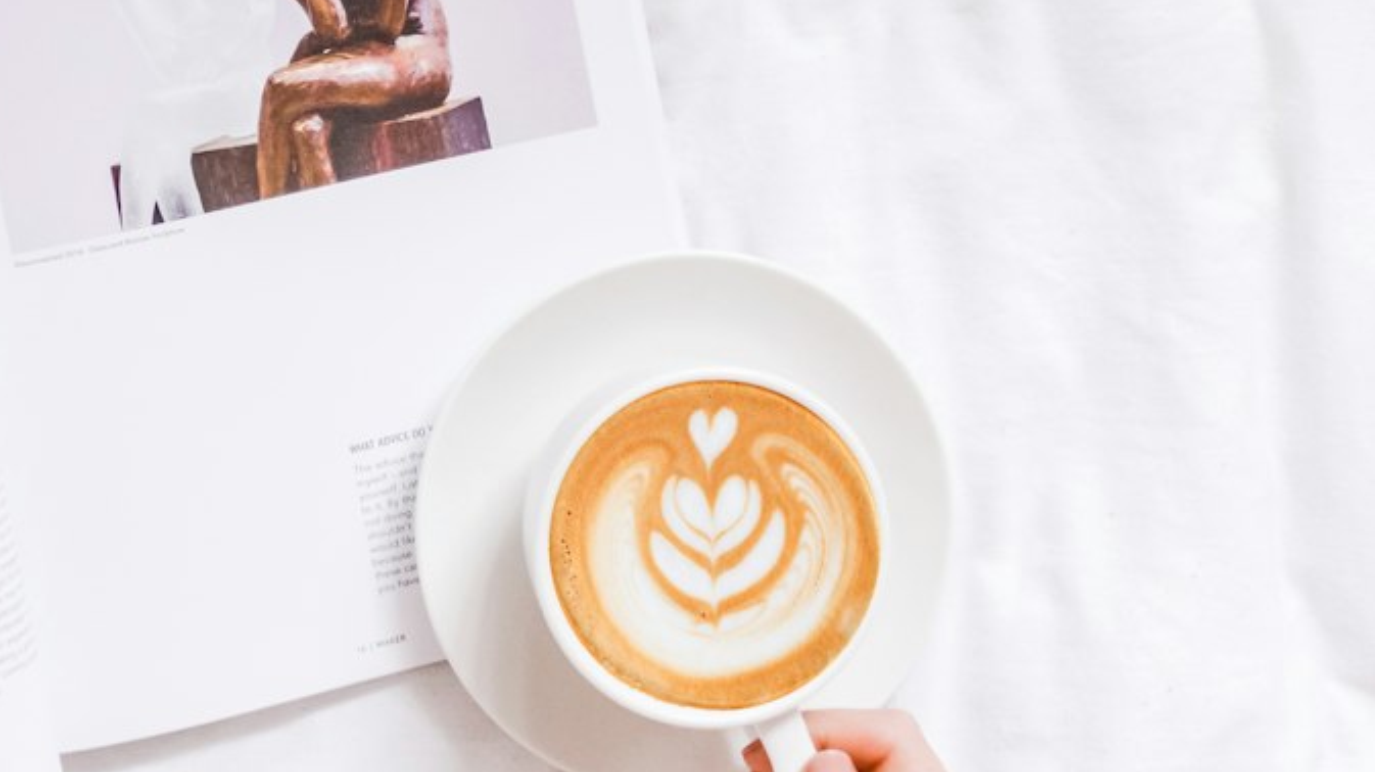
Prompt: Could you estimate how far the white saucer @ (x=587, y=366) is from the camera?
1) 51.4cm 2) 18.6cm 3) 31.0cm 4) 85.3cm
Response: 4

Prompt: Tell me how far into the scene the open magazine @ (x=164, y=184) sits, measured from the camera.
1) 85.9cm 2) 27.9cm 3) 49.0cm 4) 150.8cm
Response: 1

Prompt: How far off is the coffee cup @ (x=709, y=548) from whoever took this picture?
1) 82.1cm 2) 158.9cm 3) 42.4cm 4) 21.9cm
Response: 1

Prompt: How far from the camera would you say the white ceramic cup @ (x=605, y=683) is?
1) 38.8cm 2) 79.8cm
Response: 2

